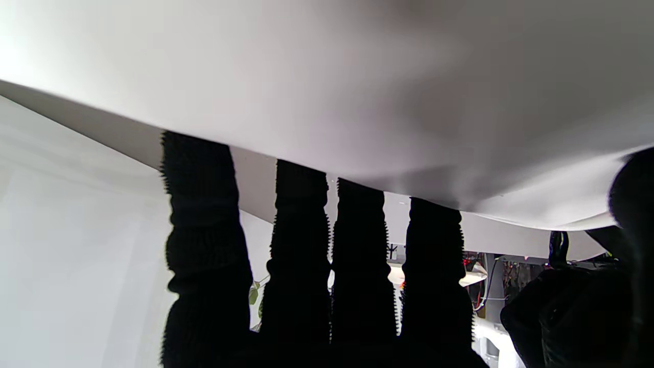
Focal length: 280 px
**Question:** Does the surface at column 73, row 194 lie farther from the camera than the surface at column 11, row 260? Answer yes or no.
**Answer:** yes

**Question:** Does the surface at column 10, row 292 lie farther from the camera than the surface at column 131, row 347? Answer yes or no.
**Answer:** no

**Question:** How far into the scene is the surface at column 100, row 306, counting from the camera?
**Answer:** approx. 0.380 meters

**Question:** Could you check if the surface at column 56, row 148 is closer to the camera than 0.7 meters? Answer yes or no.
**Answer:** yes

**Question:** Does the surface at column 95, row 196 fall at a range of less than 0.18 meters from the camera? Answer yes or no.
**Answer:** no

**Question:** Say how far the surface at column 11, row 260 is from the surface at column 73, row 194.
**Answer:** approx. 0.095 meters

